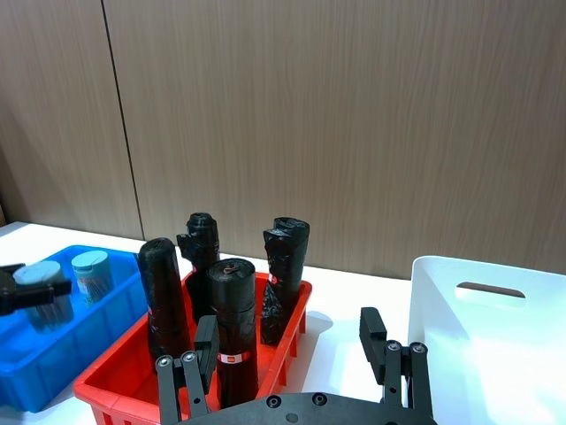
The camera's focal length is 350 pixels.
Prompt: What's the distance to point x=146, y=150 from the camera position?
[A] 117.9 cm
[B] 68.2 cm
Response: [B] 68.2 cm

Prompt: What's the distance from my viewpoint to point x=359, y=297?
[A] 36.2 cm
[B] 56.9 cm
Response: [B] 56.9 cm

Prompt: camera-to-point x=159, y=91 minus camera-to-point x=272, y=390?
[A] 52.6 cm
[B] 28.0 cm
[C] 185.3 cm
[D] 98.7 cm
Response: [B] 28.0 cm

